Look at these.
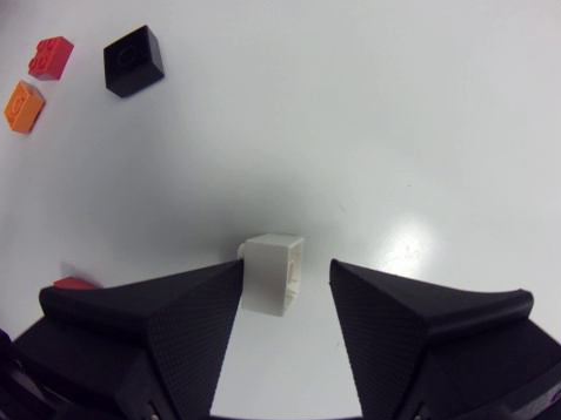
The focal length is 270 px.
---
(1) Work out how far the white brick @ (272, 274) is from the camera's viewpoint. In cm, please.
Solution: 10.7 cm
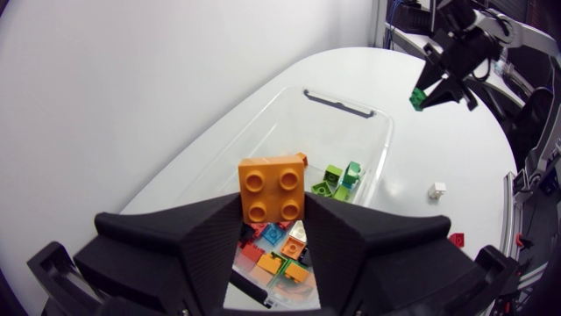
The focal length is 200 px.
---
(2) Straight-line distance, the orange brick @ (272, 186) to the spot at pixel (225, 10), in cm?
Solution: 49.6 cm
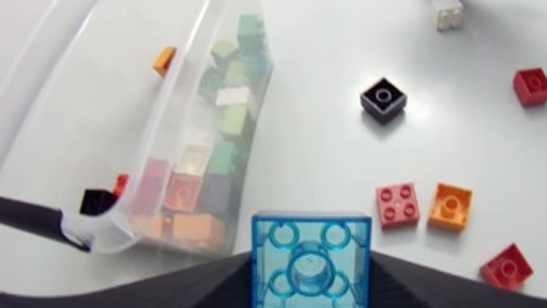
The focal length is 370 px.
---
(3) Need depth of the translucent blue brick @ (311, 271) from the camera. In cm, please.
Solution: 9.9 cm
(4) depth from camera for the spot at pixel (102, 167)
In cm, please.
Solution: 34.3 cm
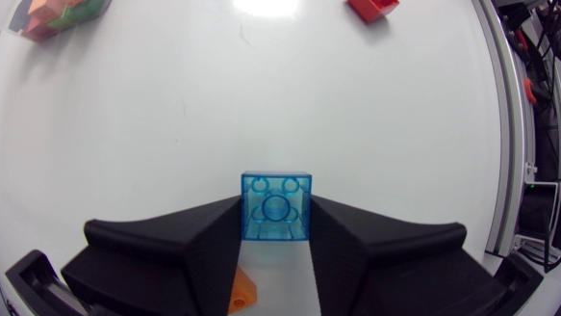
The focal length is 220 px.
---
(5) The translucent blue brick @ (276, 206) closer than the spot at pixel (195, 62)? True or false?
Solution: true
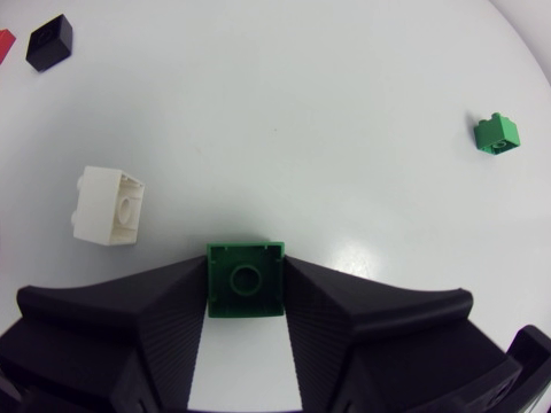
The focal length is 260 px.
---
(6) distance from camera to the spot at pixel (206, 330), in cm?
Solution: 11.8 cm
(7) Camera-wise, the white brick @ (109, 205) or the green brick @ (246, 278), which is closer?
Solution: the white brick
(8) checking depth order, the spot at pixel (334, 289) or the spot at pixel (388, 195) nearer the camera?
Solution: the spot at pixel (334, 289)
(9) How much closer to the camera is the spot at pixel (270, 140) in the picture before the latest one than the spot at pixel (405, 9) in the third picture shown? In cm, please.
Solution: 26.8 cm
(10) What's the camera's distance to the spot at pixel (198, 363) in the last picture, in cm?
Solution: 11.5 cm
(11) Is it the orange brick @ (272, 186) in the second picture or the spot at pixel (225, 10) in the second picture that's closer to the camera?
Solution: the orange brick @ (272, 186) in the second picture
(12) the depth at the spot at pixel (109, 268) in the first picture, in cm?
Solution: 14.1 cm
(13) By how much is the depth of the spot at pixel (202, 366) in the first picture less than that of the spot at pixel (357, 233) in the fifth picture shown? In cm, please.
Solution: 6.9 cm
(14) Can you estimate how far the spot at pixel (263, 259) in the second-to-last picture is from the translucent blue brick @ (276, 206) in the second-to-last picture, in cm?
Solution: 5.3 cm
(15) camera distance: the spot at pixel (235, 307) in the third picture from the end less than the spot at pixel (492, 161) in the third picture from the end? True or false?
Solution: true
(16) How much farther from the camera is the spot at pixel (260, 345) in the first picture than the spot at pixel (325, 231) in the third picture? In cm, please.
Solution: 4.2 cm
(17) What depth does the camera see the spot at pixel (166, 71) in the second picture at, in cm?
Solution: 38.6 cm
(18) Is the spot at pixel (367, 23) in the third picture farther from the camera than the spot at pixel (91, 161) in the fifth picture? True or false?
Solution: true
